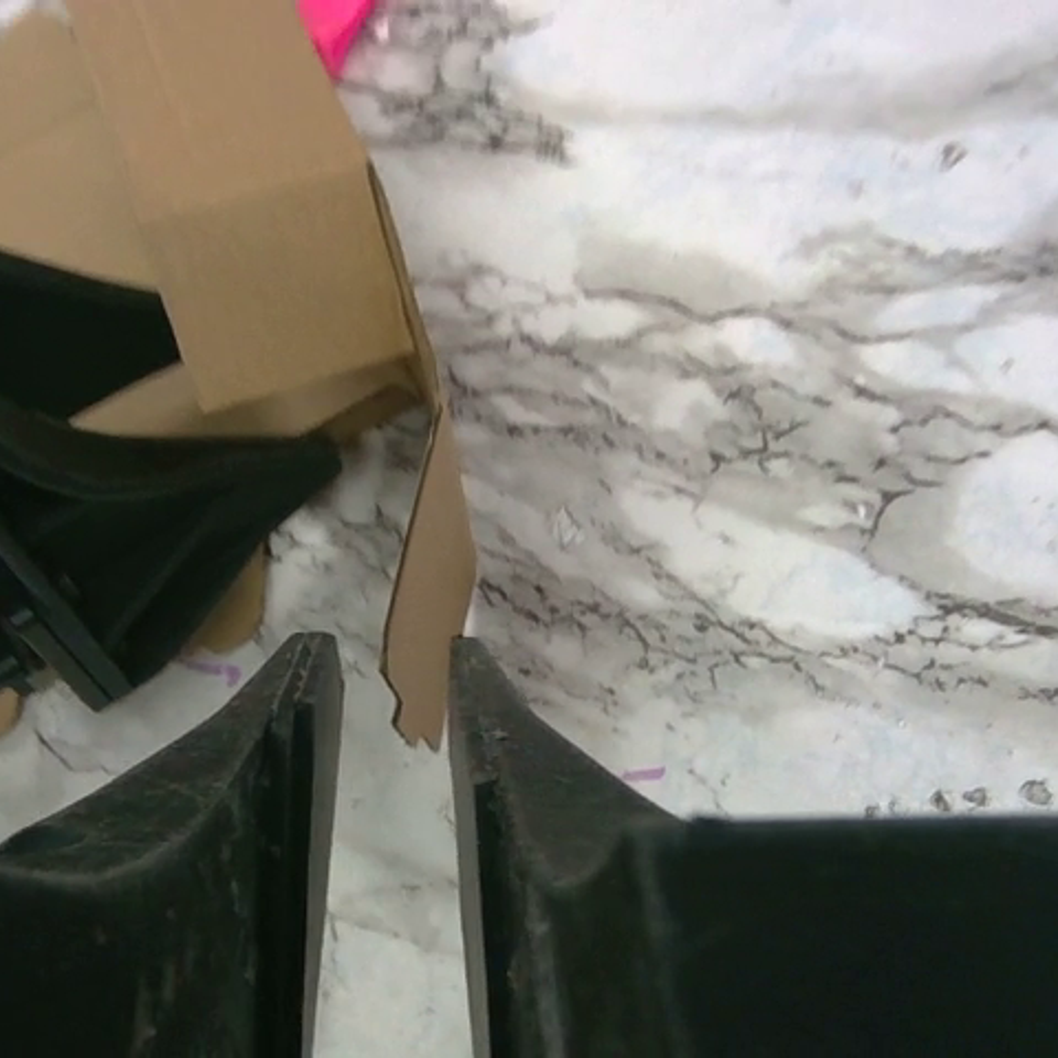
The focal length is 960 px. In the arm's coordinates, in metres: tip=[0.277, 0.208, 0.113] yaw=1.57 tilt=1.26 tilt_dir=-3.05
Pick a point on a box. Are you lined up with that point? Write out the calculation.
Box: at (142, 153)
Where the gripper would land, going straight down: (510, 752)
Gap right in the image ≈ -0.062 m
Gap up in the image ≈ 0.122 m
Image right, in the arm's axes = (cos(yaw), sin(yaw)) = (cos(1.57), sin(1.57)) = (0.001, 1.000)
Image up, in the arm's axes = (-sin(yaw), cos(yaw)) = (-1.000, 0.001)
Move = gap right × image right + gap up × image up = -0.062 × (0.001, 1.000) + 0.122 × (-1.000, 0.001) = (-0.122, -0.062) m
Goal = tip + move = (0.277, 0.208) + (-0.122, -0.062) = (0.155, 0.146) m
Length of the move = √((-0.122)² + (-0.062)²) = 0.137 m
Lined up (within 0.02 m)? 0.137 ≥ 0.02, so no
